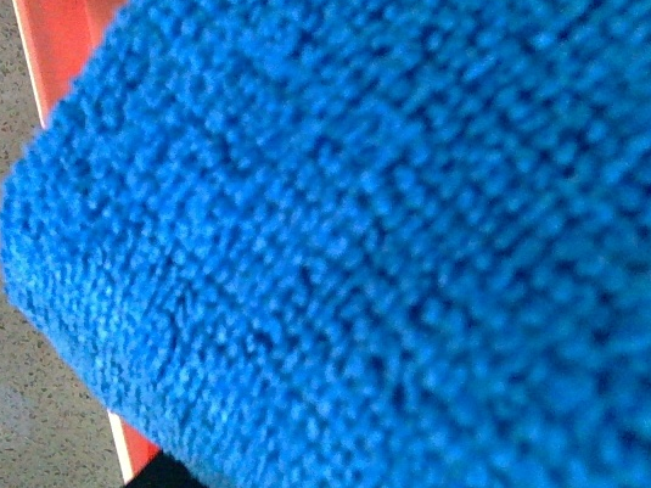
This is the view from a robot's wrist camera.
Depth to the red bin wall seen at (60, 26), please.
Around 19.4 cm.
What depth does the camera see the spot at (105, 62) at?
Around 6.8 cm.
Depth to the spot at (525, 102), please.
Around 5.3 cm.
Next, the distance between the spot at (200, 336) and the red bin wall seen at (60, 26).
Around 18.9 cm.
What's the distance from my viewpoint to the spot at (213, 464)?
Around 6.0 cm.
